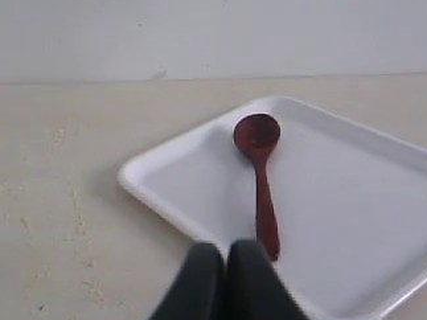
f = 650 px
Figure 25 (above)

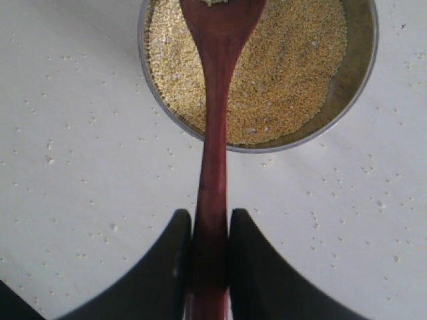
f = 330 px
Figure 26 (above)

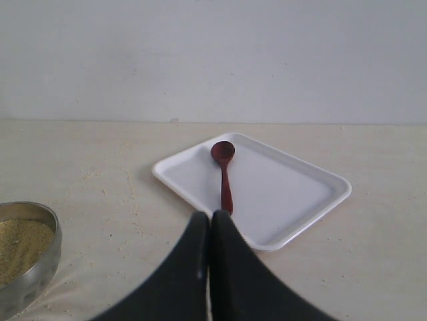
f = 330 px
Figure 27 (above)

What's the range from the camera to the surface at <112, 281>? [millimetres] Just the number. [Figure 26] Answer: 259
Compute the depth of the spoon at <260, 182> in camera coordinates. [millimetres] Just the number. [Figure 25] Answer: 506
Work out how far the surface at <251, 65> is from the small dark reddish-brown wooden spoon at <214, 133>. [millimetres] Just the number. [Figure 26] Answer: 119
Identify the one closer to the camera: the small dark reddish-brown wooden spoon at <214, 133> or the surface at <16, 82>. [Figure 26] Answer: small dark reddish-brown wooden spoon at <214, 133>
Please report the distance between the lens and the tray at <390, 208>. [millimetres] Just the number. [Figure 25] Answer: 474
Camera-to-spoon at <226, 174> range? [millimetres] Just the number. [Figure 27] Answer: 508
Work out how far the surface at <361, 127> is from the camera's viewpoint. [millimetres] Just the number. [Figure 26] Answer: 252
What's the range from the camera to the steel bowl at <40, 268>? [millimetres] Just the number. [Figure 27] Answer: 303
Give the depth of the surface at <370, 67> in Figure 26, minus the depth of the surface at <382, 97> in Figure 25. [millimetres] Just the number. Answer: -440
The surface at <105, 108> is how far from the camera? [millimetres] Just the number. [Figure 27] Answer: 738
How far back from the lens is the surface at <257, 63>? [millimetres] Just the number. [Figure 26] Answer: 222
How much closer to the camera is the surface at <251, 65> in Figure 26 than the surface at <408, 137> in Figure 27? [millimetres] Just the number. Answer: 373
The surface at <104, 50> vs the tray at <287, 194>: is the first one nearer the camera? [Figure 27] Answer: no
